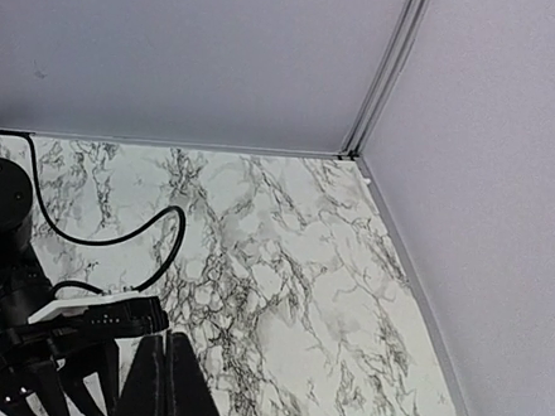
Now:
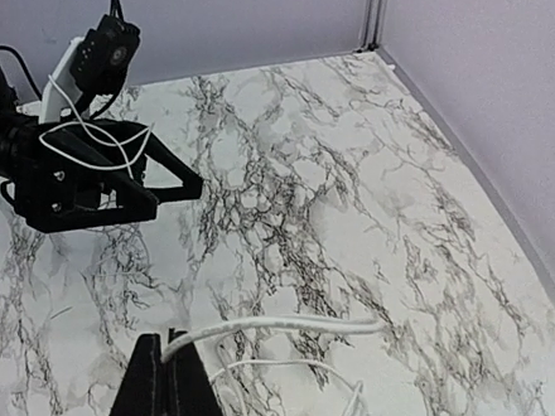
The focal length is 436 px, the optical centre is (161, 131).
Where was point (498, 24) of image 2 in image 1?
[484, 179]
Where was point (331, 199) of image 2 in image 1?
[281, 311]
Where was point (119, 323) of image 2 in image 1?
hidden
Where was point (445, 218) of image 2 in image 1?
[384, 350]
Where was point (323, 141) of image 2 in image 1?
[286, 249]
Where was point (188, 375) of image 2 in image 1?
on the gripper
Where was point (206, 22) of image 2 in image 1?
[199, 95]
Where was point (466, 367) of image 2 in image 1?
out of view
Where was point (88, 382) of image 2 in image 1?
out of view
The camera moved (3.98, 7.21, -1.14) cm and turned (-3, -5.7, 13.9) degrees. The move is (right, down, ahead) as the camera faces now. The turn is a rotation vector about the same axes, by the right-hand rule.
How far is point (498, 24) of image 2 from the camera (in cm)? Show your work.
In image 1: (484, 179)
Lens distortion: too large to triangulate
Estimated depth ≈ 45.1 cm
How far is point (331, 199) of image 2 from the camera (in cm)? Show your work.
In image 1: (281, 311)
Lens distortion: too large to triangulate
Estimated depth ≈ 53.1 cm
